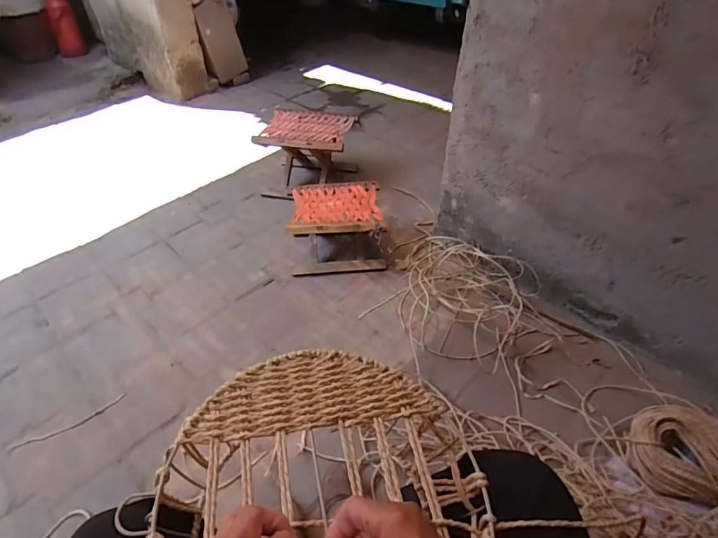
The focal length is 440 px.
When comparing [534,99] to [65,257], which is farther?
[65,257]

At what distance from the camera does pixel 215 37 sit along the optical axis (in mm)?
2400

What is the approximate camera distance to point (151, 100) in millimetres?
2526

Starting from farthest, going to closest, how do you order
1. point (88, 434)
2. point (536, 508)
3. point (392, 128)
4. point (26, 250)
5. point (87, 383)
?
point (392, 128)
point (26, 250)
point (87, 383)
point (88, 434)
point (536, 508)

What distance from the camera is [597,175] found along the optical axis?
1.03m

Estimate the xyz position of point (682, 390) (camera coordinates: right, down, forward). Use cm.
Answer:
(79.6, 30.0, 115.7)

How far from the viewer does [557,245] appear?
120.2 cm

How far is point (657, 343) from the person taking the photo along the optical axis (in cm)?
115.0

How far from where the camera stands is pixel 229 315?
1.23 metres

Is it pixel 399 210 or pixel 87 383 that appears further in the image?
pixel 399 210

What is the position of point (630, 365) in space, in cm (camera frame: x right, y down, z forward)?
(67.6, 24.3, 116.4)

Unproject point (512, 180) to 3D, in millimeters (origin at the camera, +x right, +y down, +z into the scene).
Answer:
(396, -230, 1182)

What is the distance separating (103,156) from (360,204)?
1560 millimetres

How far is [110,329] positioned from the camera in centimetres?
118.2

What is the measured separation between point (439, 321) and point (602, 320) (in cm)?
42.7

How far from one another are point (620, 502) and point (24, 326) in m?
1.49

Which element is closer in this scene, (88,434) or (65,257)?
(88,434)

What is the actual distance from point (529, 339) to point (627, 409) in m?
0.26

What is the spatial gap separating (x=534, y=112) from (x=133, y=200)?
1.71m

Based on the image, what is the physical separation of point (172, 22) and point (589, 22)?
2062 mm

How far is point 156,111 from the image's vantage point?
2400 mm

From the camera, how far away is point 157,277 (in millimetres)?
1344

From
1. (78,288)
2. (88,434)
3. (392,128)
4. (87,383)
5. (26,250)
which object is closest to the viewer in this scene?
(88,434)
